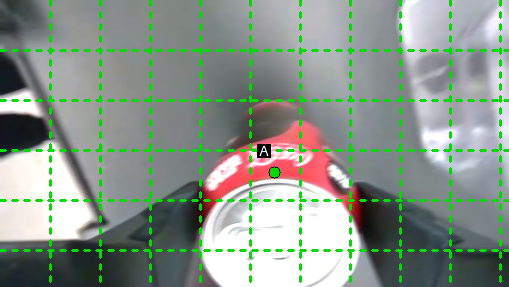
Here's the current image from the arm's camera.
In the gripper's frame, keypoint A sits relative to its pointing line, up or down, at 1.6 cm up.
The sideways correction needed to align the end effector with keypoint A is 0.4 cm left.
